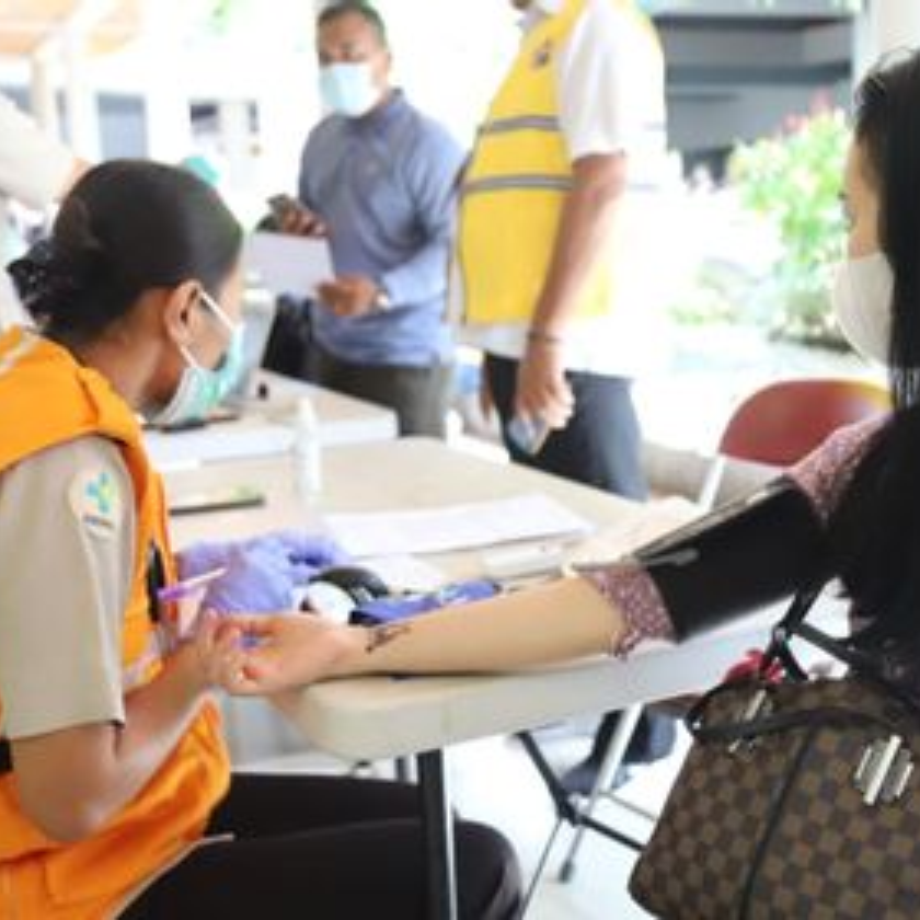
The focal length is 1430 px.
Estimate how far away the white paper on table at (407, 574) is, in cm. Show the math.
Opposite edges: (356, 562), (448, 581)
Actual size ~ 10.6 cm
Size in the image = sqrt((448 - 356)**2 + (581 - 562)**2) = 94 px
Depth = focal length * actual size / size in the image = 1430 * 10.6 / 94 = 161.3 cm
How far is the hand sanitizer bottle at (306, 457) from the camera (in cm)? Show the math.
Opposite edges: (304, 395), (308, 505)
Actual size ~ 16.2 cm
Size in the image = sqrt((308 - 304)**2 + (505 - 395)**2) = 110 px
Depth = focal length * actual size / size in the image = 1430 * 16.2 / 110 = 210.6 cm
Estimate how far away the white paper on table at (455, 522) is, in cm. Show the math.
Opposite edges: (333, 538), (575, 515)
Actual size ~ 30.6 cm
Size in the image = sqrt((575 - 333)**2 + (538 - 515)**2) = 243 px
Depth = focal length * actual size / size in the image = 1430 * 30.6 / 243 = 180.1 cm
